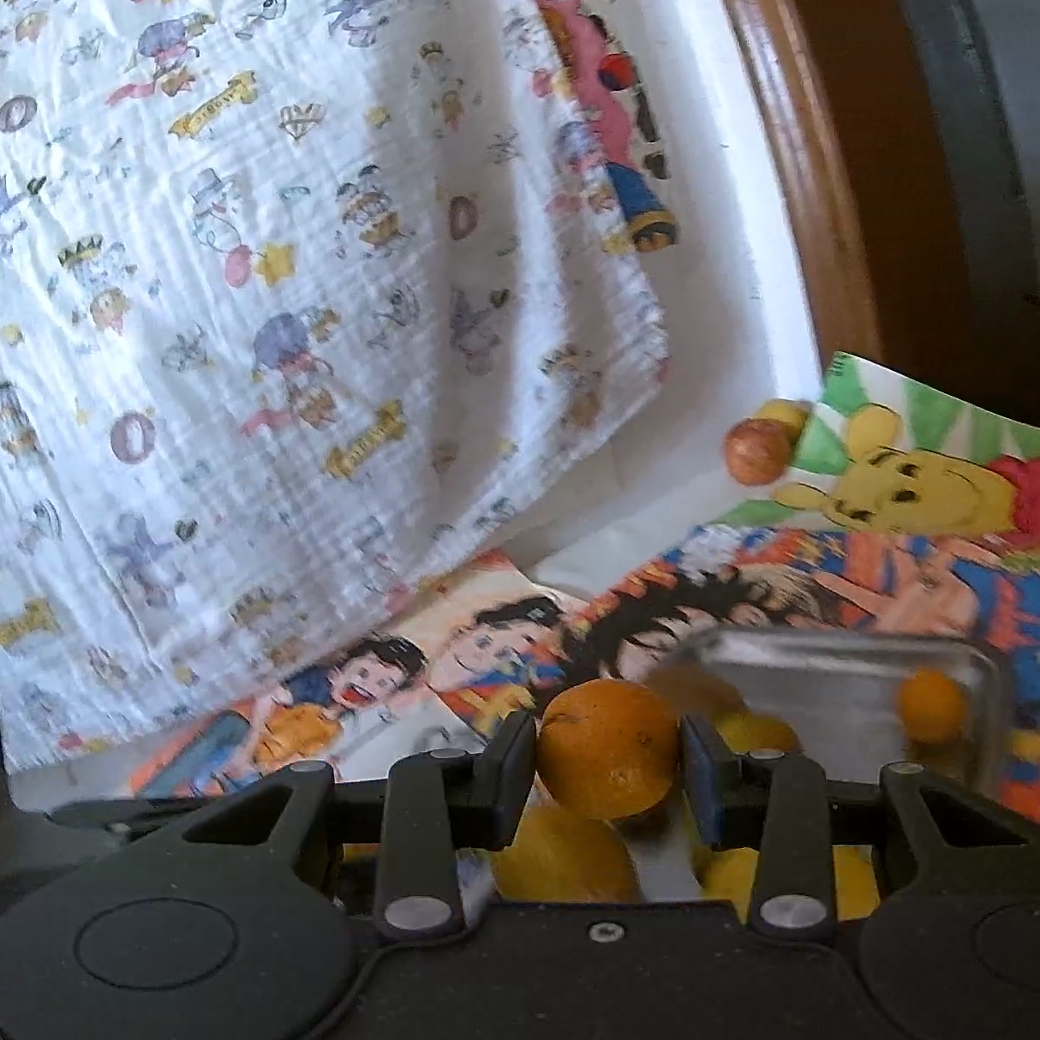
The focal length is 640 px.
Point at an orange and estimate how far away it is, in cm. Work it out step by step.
Position in the image: (611, 735)
Endpoints: (607, 679), (607, 819)
Span in the image = 819 - 679 = 140 px
Actual span ≈ 3.1 cm
Depth = focal length · actual span / span in the image = 640 · 3.1 / 140 = 14.2 cm
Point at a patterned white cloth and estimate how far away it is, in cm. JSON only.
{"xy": [278, 287], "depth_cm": 36.7}
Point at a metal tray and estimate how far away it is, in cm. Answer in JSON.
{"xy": [830, 681], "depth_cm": 33.3}
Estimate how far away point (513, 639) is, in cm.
47.7
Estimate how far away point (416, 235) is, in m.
0.405
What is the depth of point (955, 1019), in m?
0.037
